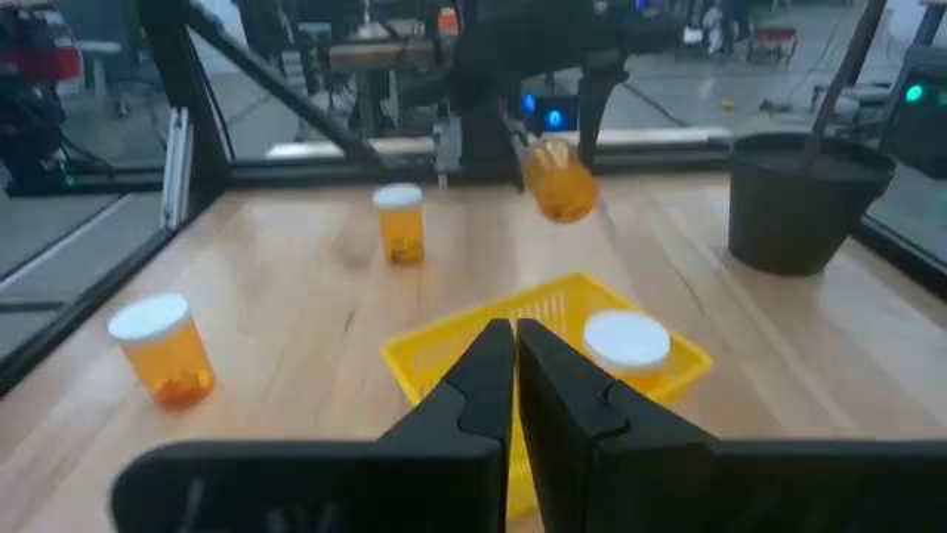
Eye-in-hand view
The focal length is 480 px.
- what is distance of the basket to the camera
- That's 0.34 m.
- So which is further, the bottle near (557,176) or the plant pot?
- The plant pot is more distant.
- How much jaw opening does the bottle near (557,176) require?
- Just about 0.04 m.
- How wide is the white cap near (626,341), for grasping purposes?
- I'd estimate 0.05 m.
